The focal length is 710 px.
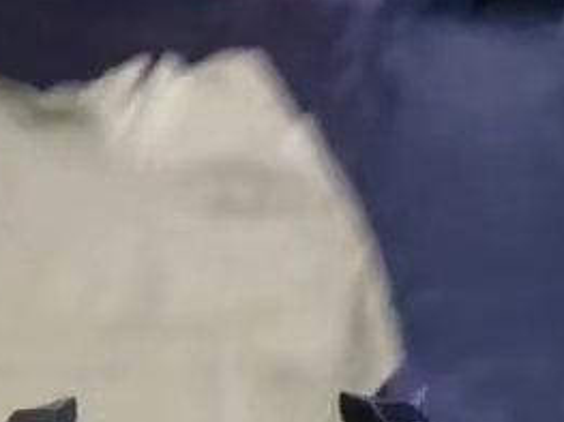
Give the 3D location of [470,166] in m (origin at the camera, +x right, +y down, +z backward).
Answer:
(0.104, -0.025, -0.419)

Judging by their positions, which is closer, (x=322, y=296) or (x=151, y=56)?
(x=322, y=296)

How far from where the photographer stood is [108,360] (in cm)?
31.7

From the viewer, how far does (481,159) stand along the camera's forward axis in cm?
42.3

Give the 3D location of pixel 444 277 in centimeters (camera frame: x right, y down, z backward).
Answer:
(7.9, 3.3, -36.5)

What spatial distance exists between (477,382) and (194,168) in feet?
0.612

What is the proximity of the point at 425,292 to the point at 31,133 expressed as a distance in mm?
247

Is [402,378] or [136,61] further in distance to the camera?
[136,61]

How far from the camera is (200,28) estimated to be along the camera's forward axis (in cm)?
50.2

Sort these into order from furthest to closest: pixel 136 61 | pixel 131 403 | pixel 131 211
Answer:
pixel 136 61, pixel 131 211, pixel 131 403

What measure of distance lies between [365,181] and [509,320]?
108 millimetres

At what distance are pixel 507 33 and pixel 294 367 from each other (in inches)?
11.88

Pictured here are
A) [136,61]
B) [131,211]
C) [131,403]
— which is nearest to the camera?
[131,403]

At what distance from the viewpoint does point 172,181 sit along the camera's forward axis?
1.300 ft

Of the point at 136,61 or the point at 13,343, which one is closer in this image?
the point at 13,343

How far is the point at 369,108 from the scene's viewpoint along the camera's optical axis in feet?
1.476

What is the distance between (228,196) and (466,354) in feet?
0.479

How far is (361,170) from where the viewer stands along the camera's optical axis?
0.413m

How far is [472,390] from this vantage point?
32.3 centimetres

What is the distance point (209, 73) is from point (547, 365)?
0.262 meters

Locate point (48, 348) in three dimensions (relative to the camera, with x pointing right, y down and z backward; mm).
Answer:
(-110, 65, -320)

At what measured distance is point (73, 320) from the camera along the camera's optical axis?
0.331 m

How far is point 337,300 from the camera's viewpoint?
0.347 metres
